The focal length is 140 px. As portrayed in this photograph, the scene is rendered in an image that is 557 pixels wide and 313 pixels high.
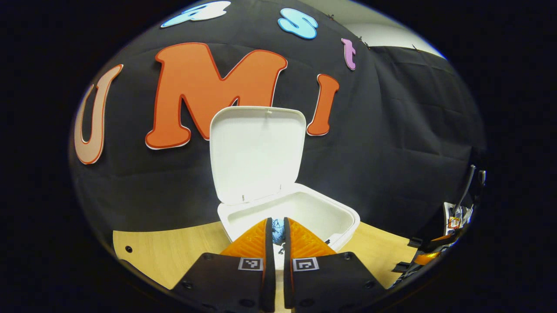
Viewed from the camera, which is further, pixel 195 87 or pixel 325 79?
pixel 325 79

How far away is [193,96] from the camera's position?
9.43 inches

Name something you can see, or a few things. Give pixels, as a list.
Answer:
- white desktop bin (334, 217)

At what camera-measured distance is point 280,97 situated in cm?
36.4

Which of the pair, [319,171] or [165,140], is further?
[319,171]

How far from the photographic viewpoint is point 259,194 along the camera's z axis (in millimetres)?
282

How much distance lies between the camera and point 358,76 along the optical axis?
21.06 inches

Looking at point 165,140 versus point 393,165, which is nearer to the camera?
point 165,140

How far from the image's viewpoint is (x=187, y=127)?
273 millimetres

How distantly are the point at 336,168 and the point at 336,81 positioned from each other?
0.505 metres

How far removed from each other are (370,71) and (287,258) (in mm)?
948

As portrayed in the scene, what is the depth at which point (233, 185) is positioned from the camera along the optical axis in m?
0.238

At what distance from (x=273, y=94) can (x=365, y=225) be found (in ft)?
2.216

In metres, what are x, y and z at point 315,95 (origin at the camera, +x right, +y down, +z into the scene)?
(0.137, -0.263, 0.445)

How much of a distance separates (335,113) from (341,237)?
21.72 inches

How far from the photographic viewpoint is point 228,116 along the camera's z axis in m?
0.186

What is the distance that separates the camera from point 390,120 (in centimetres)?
52.8

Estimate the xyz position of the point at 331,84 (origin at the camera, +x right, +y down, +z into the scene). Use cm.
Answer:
(22.0, -35.2, 46.7)
